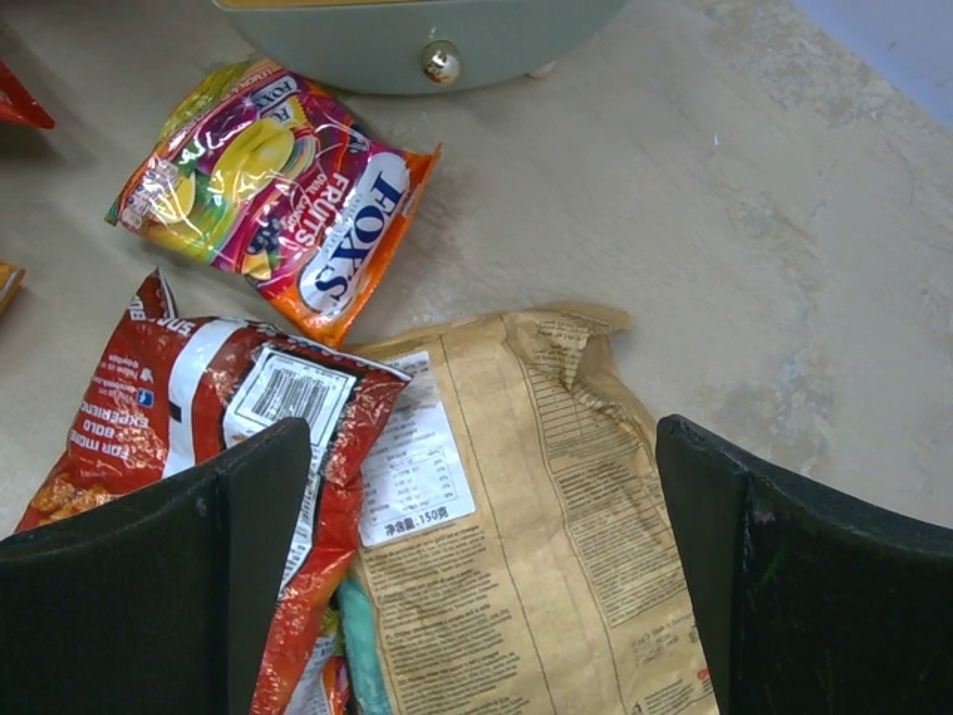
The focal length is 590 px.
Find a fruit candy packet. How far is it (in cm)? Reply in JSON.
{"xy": [262, 182], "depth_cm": 31.7}
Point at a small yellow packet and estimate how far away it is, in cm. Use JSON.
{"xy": [11, 274], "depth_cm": 30.2}
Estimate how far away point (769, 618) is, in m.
0.09
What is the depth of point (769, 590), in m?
0.09
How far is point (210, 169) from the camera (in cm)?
31.4
